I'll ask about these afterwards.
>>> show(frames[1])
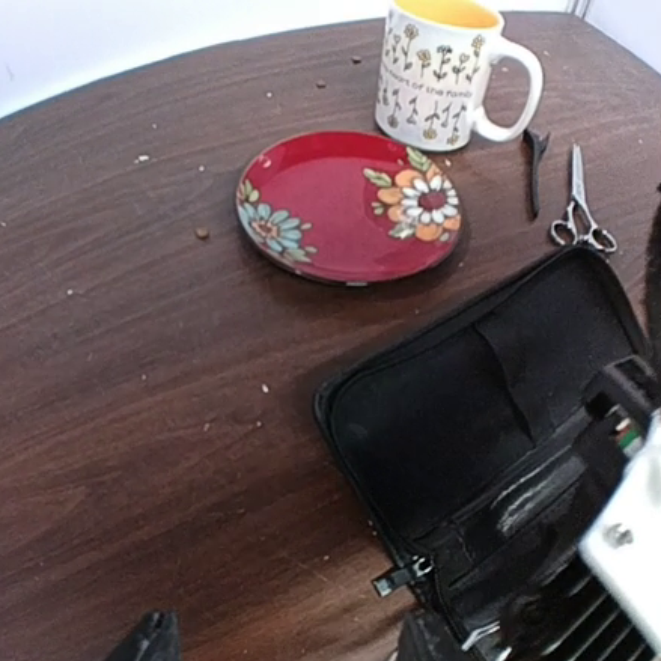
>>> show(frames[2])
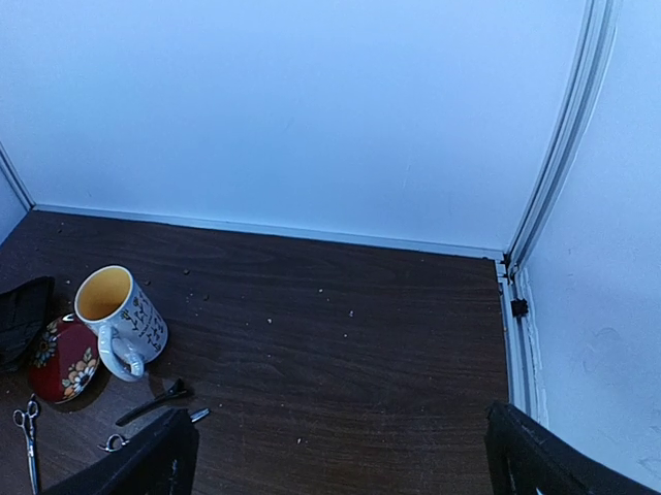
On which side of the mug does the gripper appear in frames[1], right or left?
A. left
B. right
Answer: A
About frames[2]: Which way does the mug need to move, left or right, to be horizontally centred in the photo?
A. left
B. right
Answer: B
